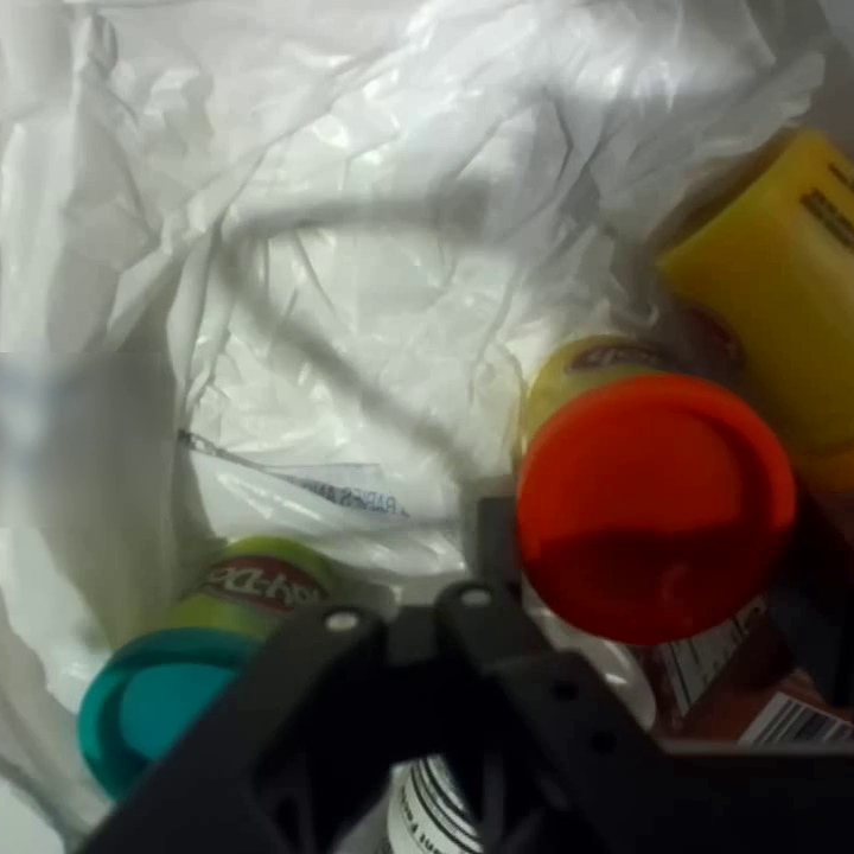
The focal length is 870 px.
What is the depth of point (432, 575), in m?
0.214
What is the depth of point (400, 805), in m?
0.214
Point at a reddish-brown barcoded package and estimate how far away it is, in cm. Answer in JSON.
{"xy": [749, 687], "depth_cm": 18.5}
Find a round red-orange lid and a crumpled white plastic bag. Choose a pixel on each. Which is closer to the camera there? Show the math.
Round red-orange lid: pixel (657, 505), depth ≈ 15.6 cm
Crumpled white plastic bag: pixel (390, 141), depth ≈ 17.8 cm
Compare the depths: 15.6 < 17.8
Closer to the camera: round red-orange lid
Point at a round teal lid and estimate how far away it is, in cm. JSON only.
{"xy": [195, 660], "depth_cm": 17.2}
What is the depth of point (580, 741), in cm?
8.8
